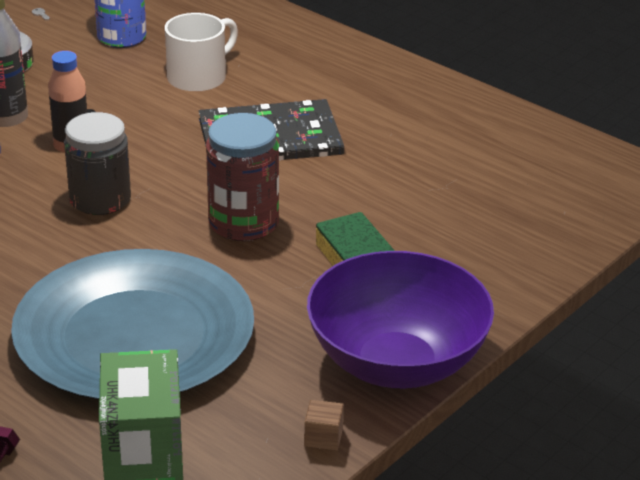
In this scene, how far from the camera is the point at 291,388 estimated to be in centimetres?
169.5

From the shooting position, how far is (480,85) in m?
2.22

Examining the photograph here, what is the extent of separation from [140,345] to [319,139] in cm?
45.2

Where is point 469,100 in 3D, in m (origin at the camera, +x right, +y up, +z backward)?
(0.203, 0.189, -2.183)

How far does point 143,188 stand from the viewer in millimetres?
1997

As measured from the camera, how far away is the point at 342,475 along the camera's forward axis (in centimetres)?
159.0

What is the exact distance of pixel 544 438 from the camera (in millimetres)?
2815

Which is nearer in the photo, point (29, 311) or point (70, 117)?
point (29, 311)

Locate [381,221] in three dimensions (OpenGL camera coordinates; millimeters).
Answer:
(74, 22, -1947)

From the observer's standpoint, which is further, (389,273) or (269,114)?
(269,114)

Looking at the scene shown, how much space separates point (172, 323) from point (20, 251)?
23.2cm

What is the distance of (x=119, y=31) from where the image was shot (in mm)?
2264

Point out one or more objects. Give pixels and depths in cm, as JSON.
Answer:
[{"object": "jar", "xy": [243, 177], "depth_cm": 184.9}]

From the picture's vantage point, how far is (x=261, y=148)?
1839 mm

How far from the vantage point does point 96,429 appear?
163.9cm

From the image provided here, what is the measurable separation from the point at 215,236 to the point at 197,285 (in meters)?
0.11

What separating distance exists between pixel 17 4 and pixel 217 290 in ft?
2.57

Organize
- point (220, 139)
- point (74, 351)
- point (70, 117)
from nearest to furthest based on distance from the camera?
1. point (74, 351)
2. point (220, 139)
3. point (70, 117)
